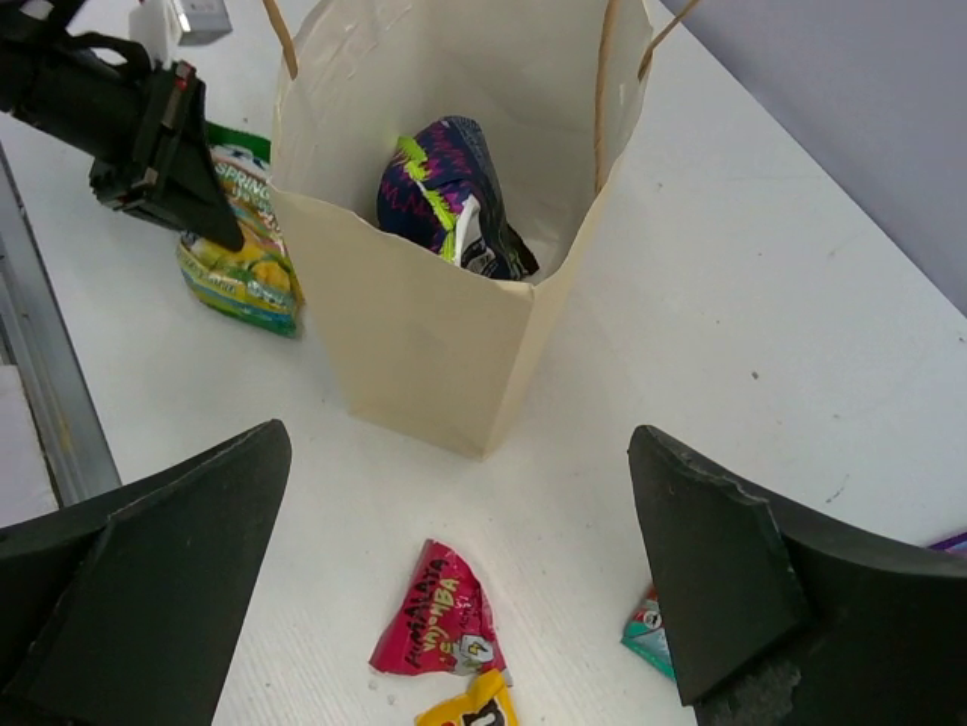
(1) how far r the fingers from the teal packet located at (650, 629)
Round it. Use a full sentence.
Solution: The separation between the fingertips and the teal packet located at (650, 629) measures 32 centimetres.
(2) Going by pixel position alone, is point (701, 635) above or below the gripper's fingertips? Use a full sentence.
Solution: Point (701, 635) appears below the gripper's fingertips in the photo.
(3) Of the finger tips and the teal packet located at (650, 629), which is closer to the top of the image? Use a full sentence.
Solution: The finger tips are nearer the top of the image than the teal packet located at (650, 629).
